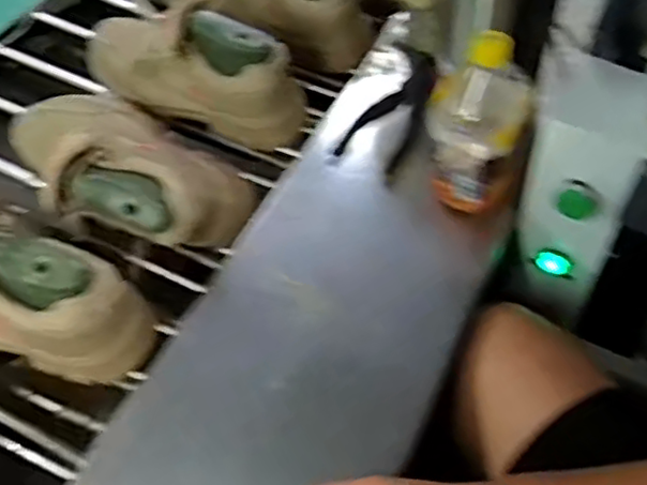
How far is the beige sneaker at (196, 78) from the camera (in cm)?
81.0
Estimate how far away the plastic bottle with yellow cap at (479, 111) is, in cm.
66.7
